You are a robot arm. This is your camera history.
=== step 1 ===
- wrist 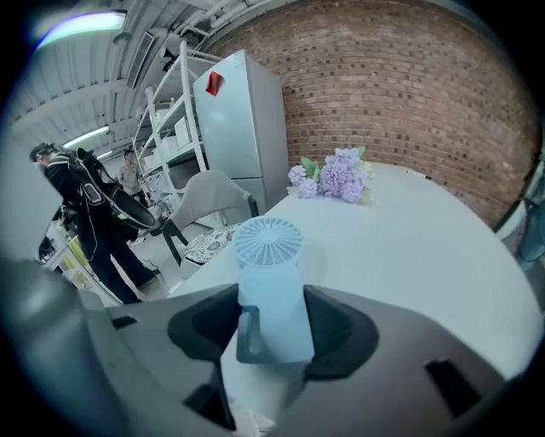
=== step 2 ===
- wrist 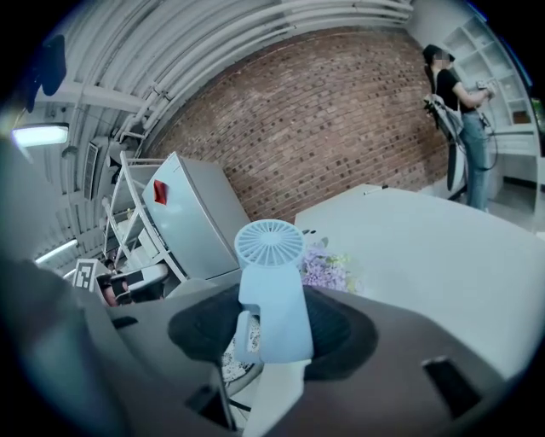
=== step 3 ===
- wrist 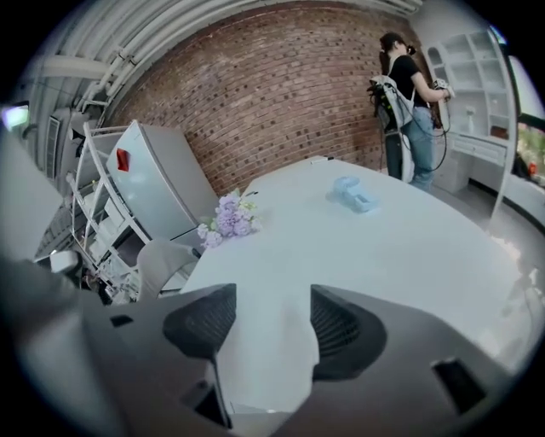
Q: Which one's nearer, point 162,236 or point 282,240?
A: point 282,240
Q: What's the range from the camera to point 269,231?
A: 31.2 cm
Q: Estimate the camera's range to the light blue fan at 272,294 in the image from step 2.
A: 9.4 cm
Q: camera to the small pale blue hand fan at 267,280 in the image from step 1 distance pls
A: 9.9 cm
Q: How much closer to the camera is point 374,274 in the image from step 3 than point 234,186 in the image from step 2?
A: 111.0 cm
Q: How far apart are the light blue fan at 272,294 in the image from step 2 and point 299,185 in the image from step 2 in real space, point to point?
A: 114.3 cm
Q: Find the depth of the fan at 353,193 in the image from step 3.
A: 25.1 cm
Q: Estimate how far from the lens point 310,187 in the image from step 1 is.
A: 27.0 cm
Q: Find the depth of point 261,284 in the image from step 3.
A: 19.3 cm
